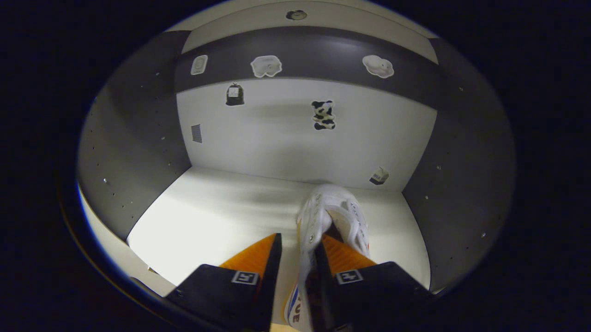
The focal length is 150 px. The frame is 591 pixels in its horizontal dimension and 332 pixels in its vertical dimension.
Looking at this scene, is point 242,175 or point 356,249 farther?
point 242,175

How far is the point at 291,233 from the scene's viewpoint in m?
0.185

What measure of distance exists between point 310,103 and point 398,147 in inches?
6.55

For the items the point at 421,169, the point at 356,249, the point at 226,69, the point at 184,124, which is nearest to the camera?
the point at 356,249

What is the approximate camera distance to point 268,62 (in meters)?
0.154

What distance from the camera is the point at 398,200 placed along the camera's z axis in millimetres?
241

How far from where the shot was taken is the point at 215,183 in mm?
259

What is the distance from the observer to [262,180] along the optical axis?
278mm

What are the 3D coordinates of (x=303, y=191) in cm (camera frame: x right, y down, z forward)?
(1.3, 4.3, 26.0)

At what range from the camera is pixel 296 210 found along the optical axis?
0.223 m

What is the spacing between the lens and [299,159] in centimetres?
25.0

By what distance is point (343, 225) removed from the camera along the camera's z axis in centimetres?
13.6

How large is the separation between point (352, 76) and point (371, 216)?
0.800 ft

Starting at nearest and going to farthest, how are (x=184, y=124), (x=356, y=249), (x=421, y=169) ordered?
(x=356, y=249) → (x=421, y=169) → (x=184, y=124)

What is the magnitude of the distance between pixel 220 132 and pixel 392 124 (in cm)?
29.1

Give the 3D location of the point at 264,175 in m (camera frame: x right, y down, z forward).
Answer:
(-0.063, 0.012, 0.282)

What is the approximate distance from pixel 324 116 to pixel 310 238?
0.178 metres

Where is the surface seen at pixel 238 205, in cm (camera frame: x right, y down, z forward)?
(-9.3, 6.5, 21.8)

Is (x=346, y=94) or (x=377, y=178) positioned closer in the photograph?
(x=346, y=94)

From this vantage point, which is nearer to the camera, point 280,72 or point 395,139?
point 280,72

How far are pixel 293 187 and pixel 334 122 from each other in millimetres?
147

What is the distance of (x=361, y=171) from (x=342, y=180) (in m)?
0.040

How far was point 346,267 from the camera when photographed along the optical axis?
0.243 ft
